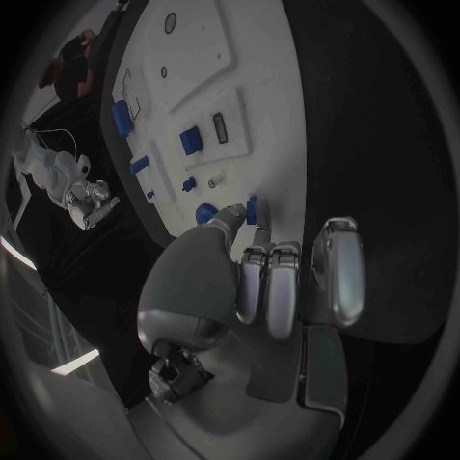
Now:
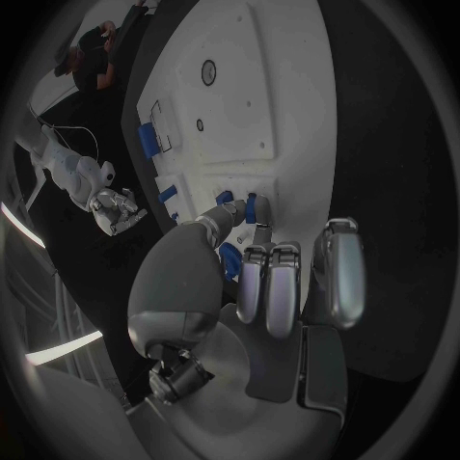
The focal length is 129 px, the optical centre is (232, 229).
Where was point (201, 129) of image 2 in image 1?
[165, 76]
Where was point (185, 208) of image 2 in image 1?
[159, 179]
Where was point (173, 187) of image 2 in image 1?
[145, 158]
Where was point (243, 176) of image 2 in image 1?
[206, 102]
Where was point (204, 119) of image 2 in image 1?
[168, 64]
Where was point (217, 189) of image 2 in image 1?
[183, 132]
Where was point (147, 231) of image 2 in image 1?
[130, 230]
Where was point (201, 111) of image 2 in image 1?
[164, 58]
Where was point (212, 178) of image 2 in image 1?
[178, 122]
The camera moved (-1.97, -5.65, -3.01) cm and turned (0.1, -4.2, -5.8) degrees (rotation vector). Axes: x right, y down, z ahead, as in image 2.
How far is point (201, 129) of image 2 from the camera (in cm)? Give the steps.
Same point in image 1: (165, 76)
Lens distortion: too large to triangulate
Depth ≈ 13.5 cm
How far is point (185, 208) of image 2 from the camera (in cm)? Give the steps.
Same point in image 1: (159, 179)
Lens distortion: too large to triangulate
Depth ≈ 25.7 cm
